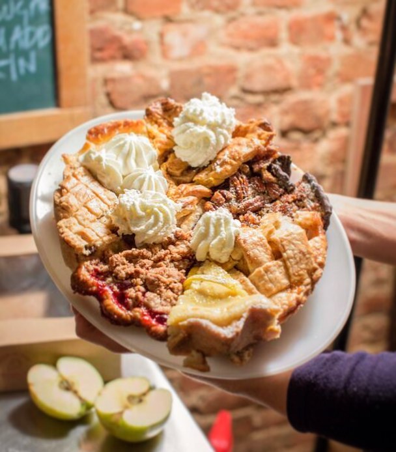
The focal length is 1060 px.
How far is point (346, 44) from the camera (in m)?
1.368
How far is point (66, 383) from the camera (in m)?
1.053
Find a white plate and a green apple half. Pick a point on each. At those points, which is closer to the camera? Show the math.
White plate: pixel (134, 338), depth ≈ 82.8 cm
Green apple half: pixel (64, 387), depth ≈ 105.2 cm
Comparison: 82.8 < 105.2
Closer to the camera: white plate
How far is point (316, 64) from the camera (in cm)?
136.3
